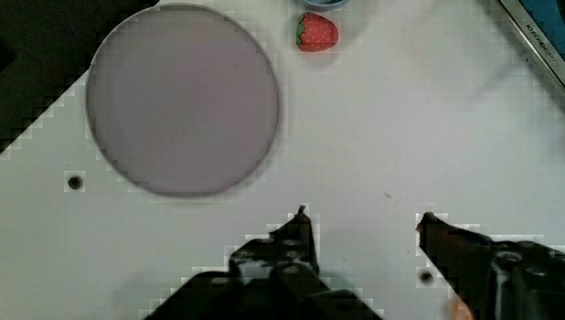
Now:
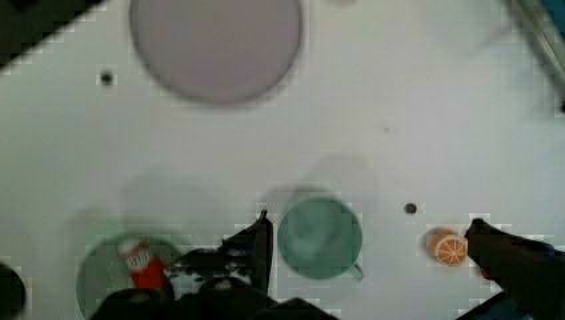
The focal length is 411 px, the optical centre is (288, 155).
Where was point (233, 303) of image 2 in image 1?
on the gripper
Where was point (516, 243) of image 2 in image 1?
on the gripper
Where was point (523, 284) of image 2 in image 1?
on the gripper
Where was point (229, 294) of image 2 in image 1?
on the gripper
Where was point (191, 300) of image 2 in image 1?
on the gripper
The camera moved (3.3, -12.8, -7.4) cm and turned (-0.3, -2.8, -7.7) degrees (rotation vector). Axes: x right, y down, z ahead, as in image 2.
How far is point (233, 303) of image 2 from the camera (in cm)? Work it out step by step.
Match in image 1: it moves with the camera, so can't triangulate
Depth by eye ≈ 9.4 cm
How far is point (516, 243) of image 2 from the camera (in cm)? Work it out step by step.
Match in image 1: it moves with the camera, so can't triangulate
Depth by eye ≈ 14.0 cm
